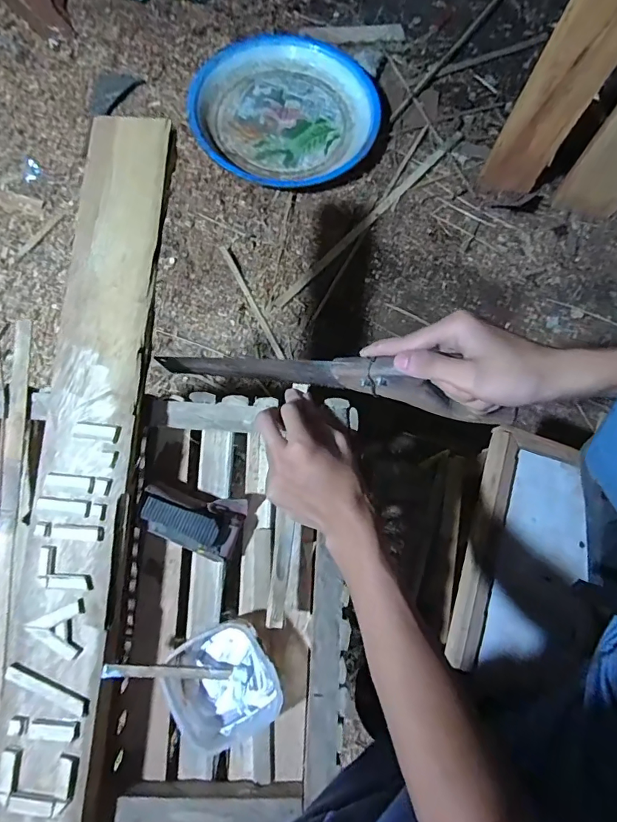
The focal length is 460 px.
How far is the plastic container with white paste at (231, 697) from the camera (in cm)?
43.1
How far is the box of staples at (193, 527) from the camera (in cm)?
44.5
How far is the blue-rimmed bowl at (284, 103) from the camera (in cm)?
98.0
